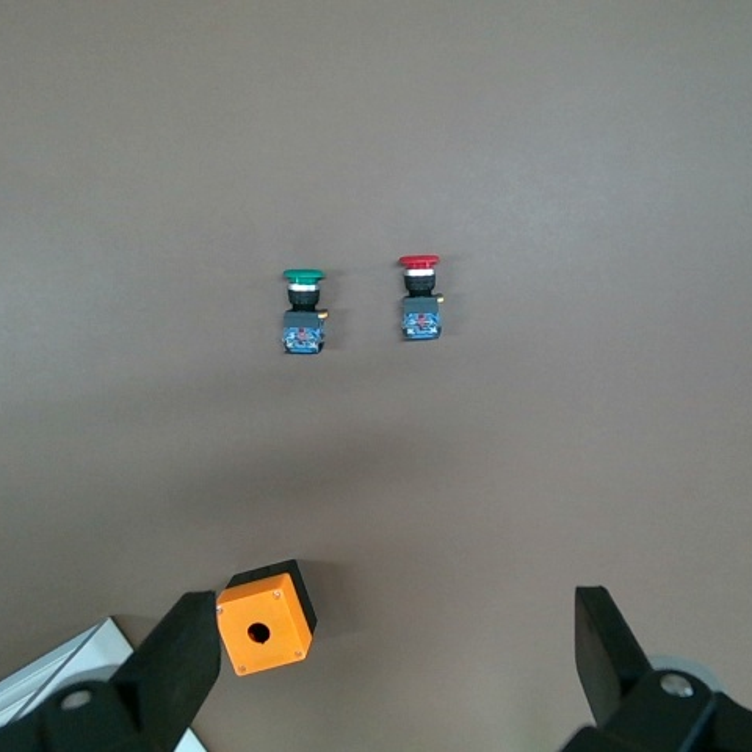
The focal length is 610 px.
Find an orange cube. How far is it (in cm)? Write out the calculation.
Position in the image: (262, 618)
Endpoints: (253, 570), (278, 666)
Size in the image = √((278 − 253)² + (666 − 570)²) = 99 px
Physical size ≈ 9.7 cm
Distance from the camera = focal length × physical size ÷ size in the image = 610 × 9.7 ÷ 99 = 59.8 cm
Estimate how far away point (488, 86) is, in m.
0.56
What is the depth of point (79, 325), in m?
0.60
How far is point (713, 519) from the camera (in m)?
0.63
